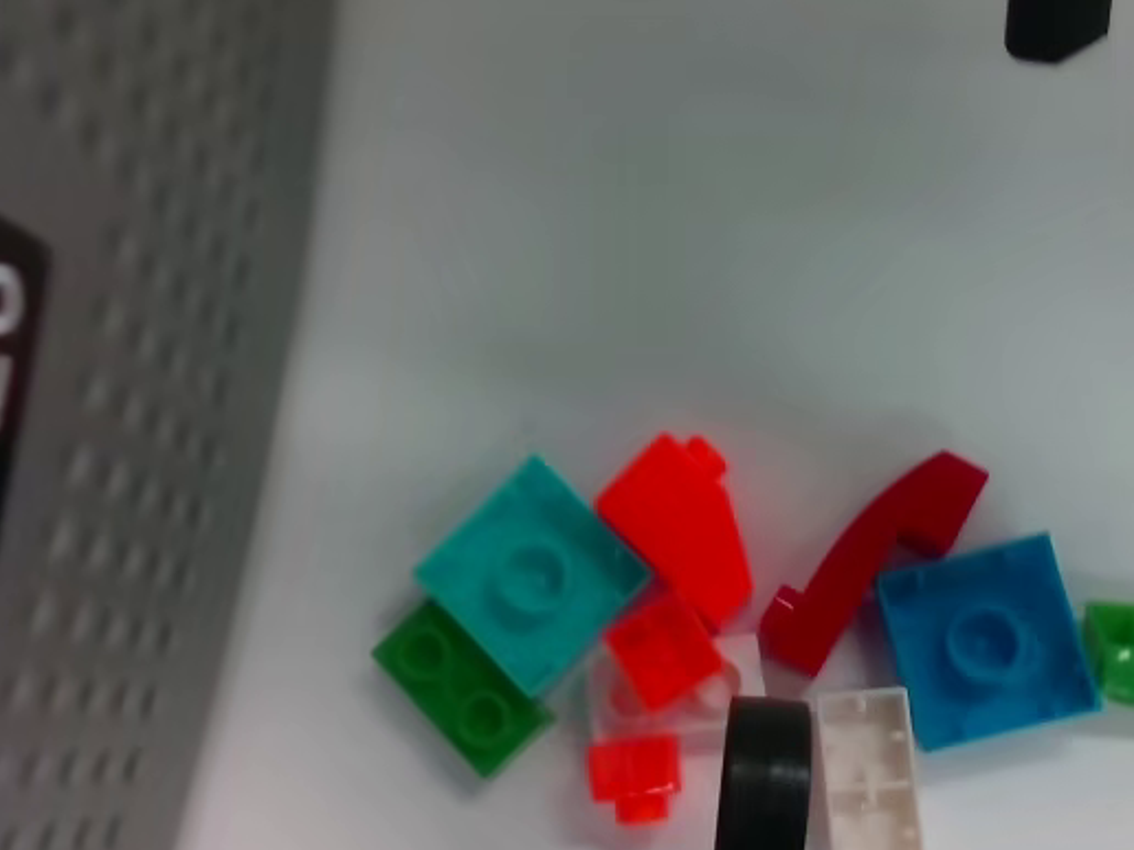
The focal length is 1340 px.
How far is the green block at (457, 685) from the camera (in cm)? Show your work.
Real size ≈ 3.1 cm
Edge pixels: (398, 627), (520, 748)
Size in the image = sqrt((520 - 398)^2 + (748 - 627)^2) = 172 px
Distance from the camera = focal length * real size / size in the image = 1340 * 3.1 / 172 = 24.2 cm
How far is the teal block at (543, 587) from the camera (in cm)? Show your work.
Real size ≈ 3.2 cm
Edge pixels: (472, 514), (595, 640)
Size in the image = sqrt((595 - 472)^2 + (640 - 514)^2) = 176 px
Distance from the camera = focal length * real size / size in the image = 1340 * 3.2 / 176 = 24.4 cm
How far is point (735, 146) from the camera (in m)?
0.264
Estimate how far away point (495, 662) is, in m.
0.239
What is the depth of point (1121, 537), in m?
0.245
